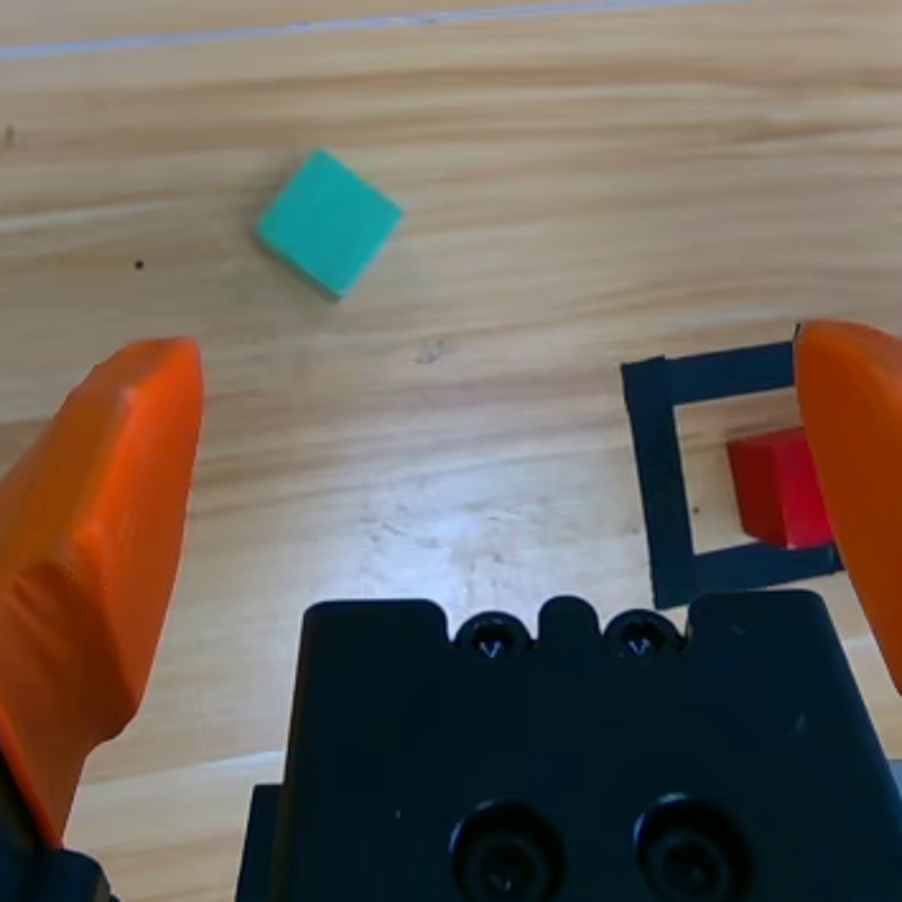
<question>How wide is the teal-green cube from the gripper's point of view (cm)?</question>
<answer>4.1 cm</answer>
<question>So how far away from us is the teal-green cube in this picture (cm)?</question>
<answer>36.6 cm</answer>
